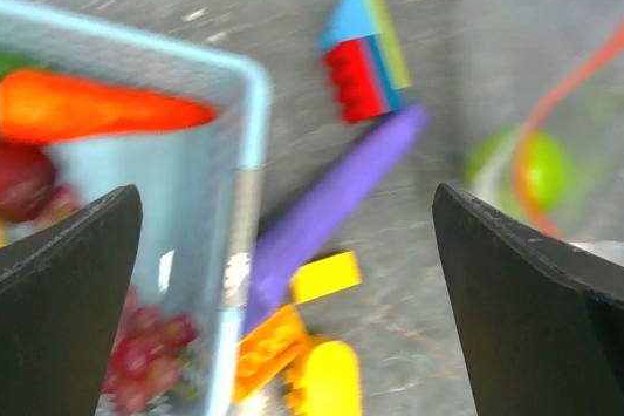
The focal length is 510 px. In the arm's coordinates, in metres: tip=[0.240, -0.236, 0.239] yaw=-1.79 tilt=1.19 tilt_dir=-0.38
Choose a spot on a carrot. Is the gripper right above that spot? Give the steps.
Carrot: pixel (82, 106)
Where the gripper would land: (168, 246)
Gap right in the picture ~ -0.063 m
Gap up in the picture ~ 0.075 m
Picture right, in the arm's axes = (cos(yaw), sin(yaw)) = (cos(-1.79), sin(-1.79)) = (-0.217, -0.976)
Picture up, in the arm's axes = (-sin(yaw), cos(yaw)) = (0.976, -0.217)
Move = gap right * picture right + gap up * picture up = -0.063 * (-0.217, -0.976) + 0.075 * (0.976, -0.217) = (0.087, 0.045) m
Target = tip + move = (0.240, -0.236) + (0.087, 0.045) = (0.327, -0.191) m
Distance to move = sqrt(0.087**2 + 0.045**2) = 0.098 m
Lined up (within 0.02 m)? 0.098 >= 0.02, so no
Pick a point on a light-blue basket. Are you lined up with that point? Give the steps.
Light-blue basket: pixel (252, 87)
Where the gripper would land: (168, 246)
Gap right in the picture ~ 0.031 m
Gap up in the picture ~ 0.089 m
Picture right, in the arm's axes = (cos(yaw), sin(yaw)) = (cos(-1.79), sin(-1.79)) = (-0.217, -0.976)
Picture up, in the arm's axes = (-sin(yaw), cos(yaw)) = (0.976, -0.217)
Move = gap right * picture right + gap up * picture up = 0.031 * (-0.217, -0.976) + 0.089 * (0.976, -0.217) = (0.080, -0.050) m
Target = tip + move = (0.240, -0.236) + (0.080, -0.050) = (0.320, -0.286) m
Distance to move = sqrt(0.080**2 + (-0.050)**2) = 0.094 m
Lined up (within 0.02 m)? 0.094 >= 0.02, so no
